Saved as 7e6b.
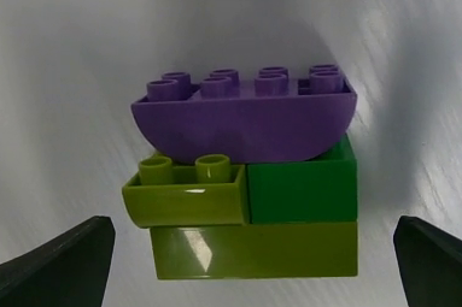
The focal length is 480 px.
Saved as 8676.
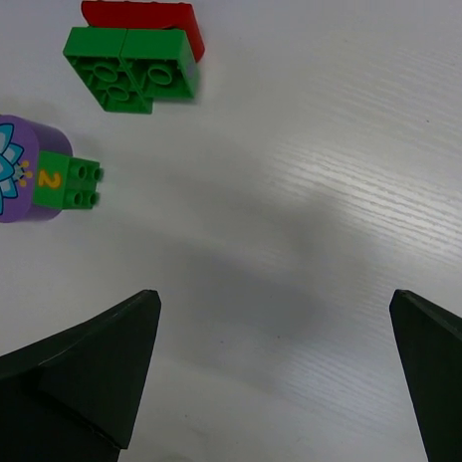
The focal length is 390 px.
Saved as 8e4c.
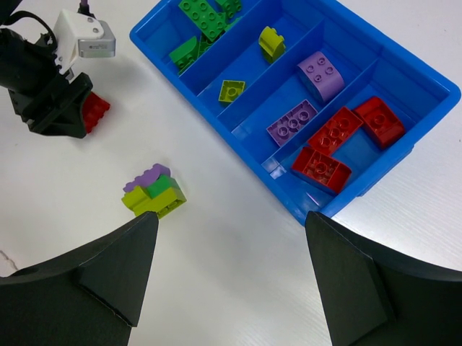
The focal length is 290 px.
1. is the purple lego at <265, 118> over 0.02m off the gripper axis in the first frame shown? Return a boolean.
True
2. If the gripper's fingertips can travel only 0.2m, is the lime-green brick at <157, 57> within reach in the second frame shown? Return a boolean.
True
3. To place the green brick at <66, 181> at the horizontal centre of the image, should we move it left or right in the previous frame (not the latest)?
Right
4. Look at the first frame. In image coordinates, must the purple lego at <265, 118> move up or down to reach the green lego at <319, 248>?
Down
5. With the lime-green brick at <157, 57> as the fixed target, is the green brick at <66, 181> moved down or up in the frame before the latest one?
Up
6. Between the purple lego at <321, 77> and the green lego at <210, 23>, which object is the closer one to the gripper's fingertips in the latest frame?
The purple lego
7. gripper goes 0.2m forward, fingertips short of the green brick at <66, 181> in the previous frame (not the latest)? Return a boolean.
False
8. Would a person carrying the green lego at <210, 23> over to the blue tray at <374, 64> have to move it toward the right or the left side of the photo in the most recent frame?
Right
